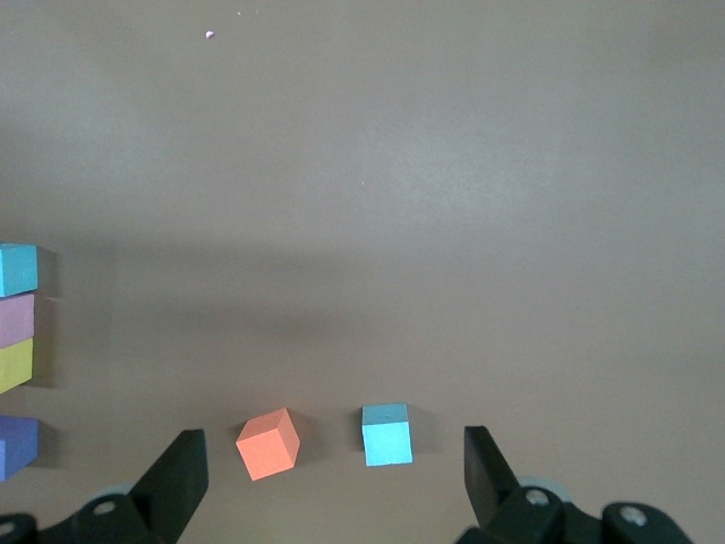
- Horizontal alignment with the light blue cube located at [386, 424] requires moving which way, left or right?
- Right
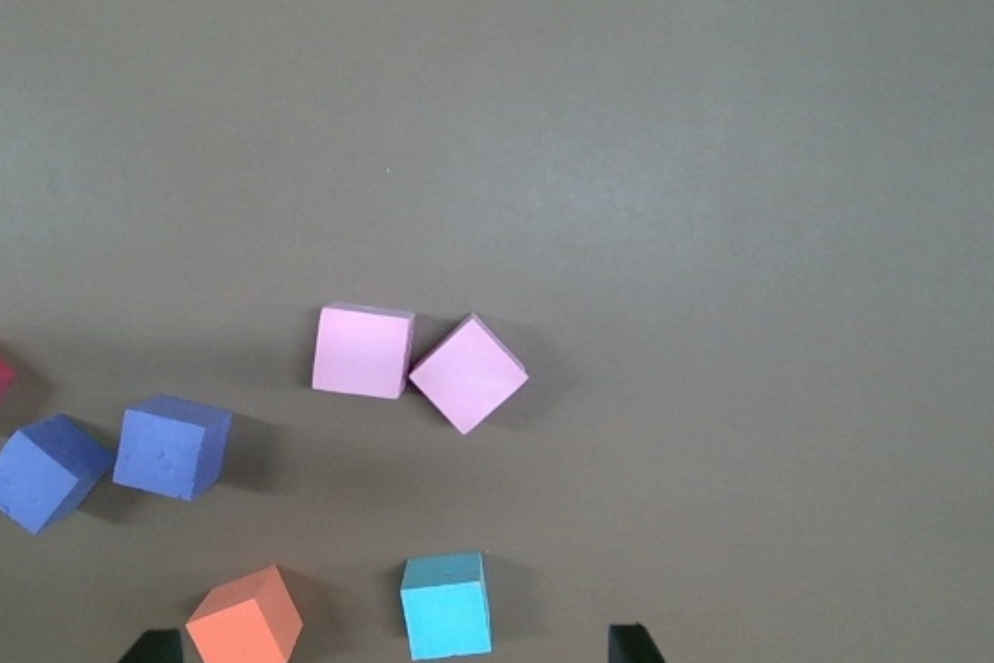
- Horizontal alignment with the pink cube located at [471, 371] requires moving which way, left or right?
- Right
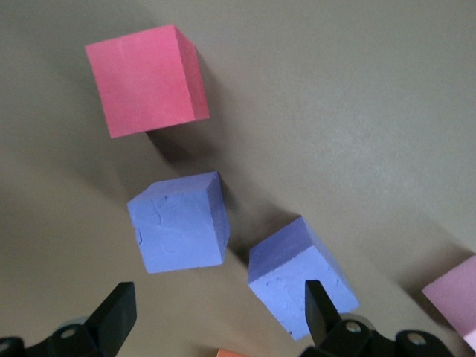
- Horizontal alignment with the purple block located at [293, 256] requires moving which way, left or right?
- Right
